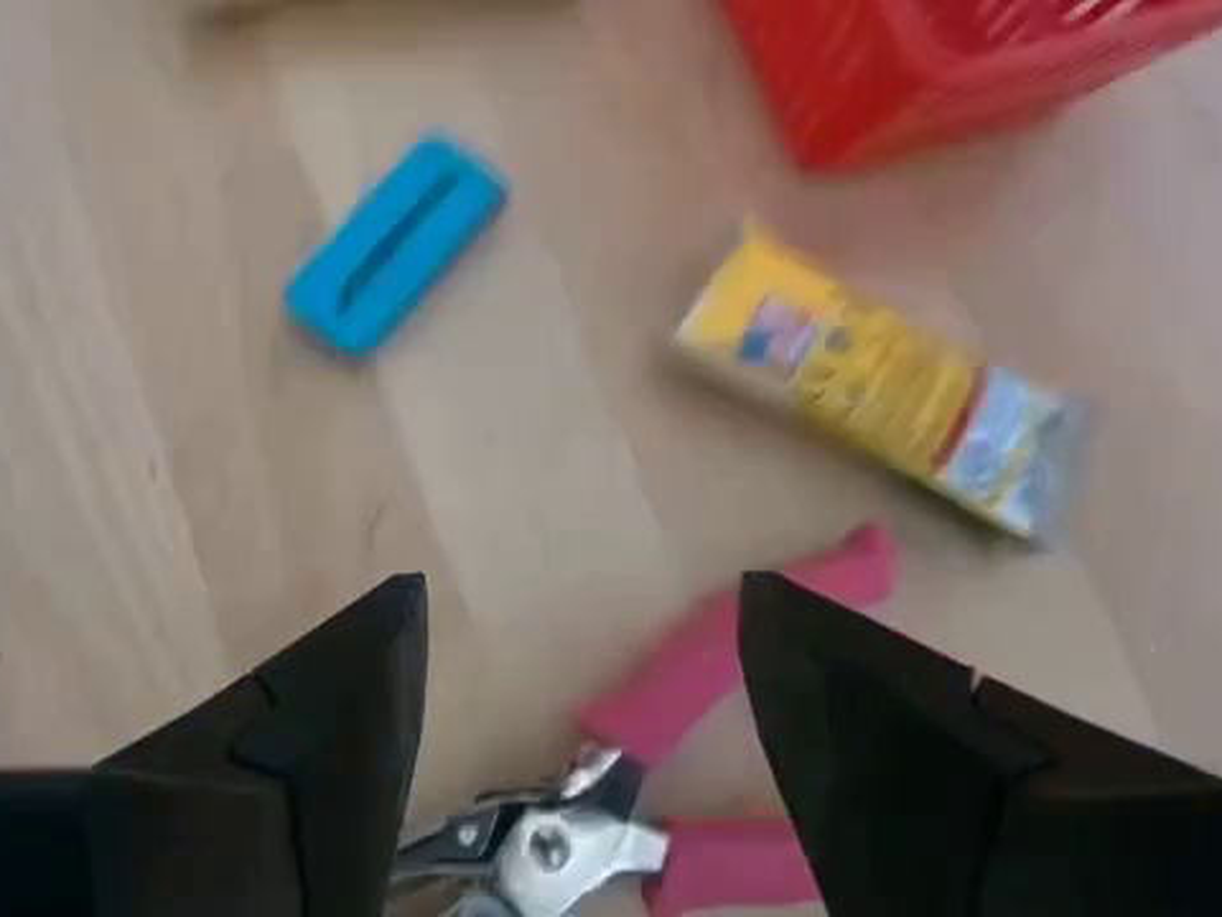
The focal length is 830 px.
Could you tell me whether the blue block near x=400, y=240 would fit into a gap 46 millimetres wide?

yes

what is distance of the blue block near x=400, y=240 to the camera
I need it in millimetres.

Depth: 181 millimetres.

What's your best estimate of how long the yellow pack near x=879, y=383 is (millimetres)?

94 millimetres end to end.

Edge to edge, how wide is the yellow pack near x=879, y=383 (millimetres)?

Looks like 30 millimetres.

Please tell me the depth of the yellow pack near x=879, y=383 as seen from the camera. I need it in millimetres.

I'd estimate 174 millimetres.

